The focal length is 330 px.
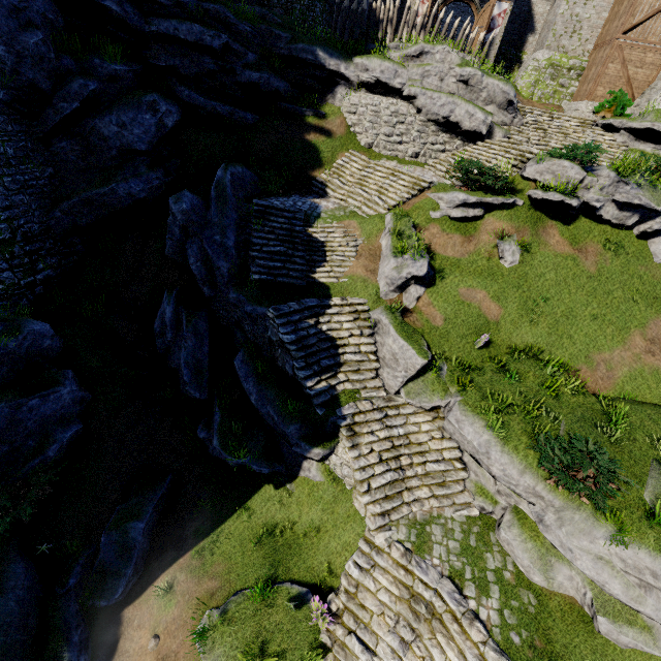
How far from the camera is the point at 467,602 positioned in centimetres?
856

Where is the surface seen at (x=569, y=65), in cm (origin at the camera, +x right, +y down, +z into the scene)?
(1553, -1721, 2147)

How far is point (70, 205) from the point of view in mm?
13133

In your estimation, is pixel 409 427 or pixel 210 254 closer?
pixel 409 427

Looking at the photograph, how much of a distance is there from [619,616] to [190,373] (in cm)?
1435

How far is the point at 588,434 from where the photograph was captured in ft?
32.7

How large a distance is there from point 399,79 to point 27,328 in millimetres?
19797

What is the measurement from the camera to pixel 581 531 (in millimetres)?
8273

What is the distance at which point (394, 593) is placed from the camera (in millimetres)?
8914

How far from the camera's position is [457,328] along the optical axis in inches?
509

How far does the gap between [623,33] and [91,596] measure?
34.9 m

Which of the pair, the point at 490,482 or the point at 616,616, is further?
the point at 490,482

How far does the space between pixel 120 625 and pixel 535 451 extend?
13265mm

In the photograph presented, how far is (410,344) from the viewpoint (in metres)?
11.6

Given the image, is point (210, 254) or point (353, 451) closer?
point (353, 451)

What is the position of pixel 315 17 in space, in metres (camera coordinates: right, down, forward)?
(-0.91, -19.15, 20.19)

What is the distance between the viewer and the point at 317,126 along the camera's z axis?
1817 cm

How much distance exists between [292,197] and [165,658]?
669 inches

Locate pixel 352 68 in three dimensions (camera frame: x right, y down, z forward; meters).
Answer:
(1.17, -13.74, 17.34)

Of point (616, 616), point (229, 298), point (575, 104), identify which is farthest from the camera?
point (575, 104)

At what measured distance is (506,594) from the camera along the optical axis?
8805 mm

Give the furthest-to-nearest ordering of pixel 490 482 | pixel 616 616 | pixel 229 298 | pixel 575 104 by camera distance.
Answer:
1. pixel 575 104
2. pixel 229 298
3. pixel 490 482
4. pixel 616 616

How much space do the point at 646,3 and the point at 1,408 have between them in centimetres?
3363
